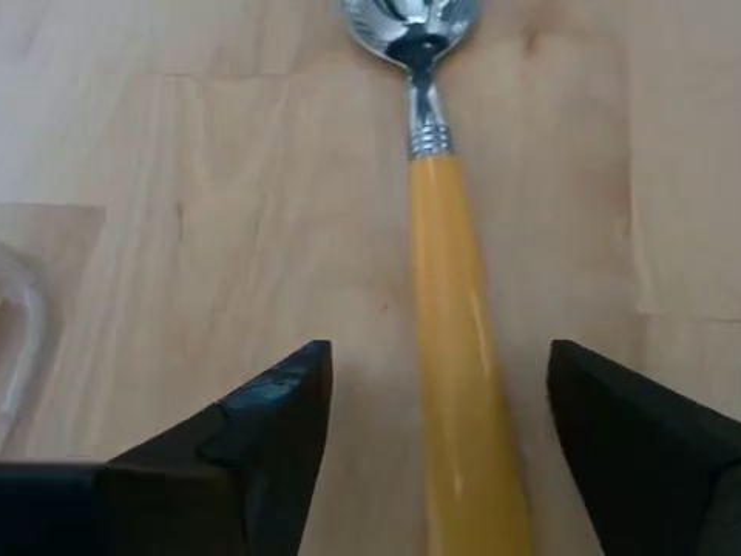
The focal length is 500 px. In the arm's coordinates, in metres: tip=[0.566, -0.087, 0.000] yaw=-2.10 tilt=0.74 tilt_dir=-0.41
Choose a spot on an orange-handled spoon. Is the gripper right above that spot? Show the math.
Orange-handled spoon: at (451, 309)
Going straight down, the gripper lands at: (437, 371)
Offset right in the picture ≈ 0.005 m
Offset up in the picture ≈ 0.010 m
Picture right, in the arm's axes = (cos(yaw), sin(yaw)) = (cos(-2.10), sin(-2.10)) = (-0.505, -0.863)
Picture up, in the arm's axes = (-sin(yaw), cos(yaw)) = (0.863, -0.505)
Move = offset right × picture right + offset up × picture up = 0.005 × (-0.505, -0.863) + 0.010 × (0.863, -0.505) = (0.006, -0.009) m
Target = tip + move = (0.566, -0.087) + (0.006, -0.009) = (0.572, -0.096) m
Distance to move = √(0.006² + (-0.009)²) = 0.011 m
Lined up (within 0.02 m)? 0.011 < 0.02, so yes
